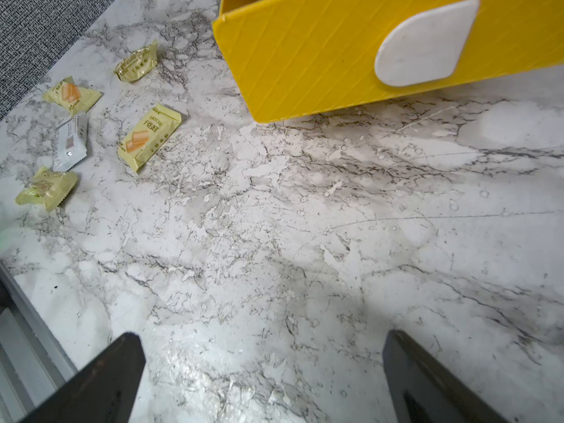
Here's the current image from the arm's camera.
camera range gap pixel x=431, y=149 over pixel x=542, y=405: 7.3cm
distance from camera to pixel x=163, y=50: 40.6cm
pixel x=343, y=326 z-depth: 18.8cm
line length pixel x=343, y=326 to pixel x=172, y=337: 13.9cm
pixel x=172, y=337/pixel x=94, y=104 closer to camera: pixel x=172, y=337
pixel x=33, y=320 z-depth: 24.7cm
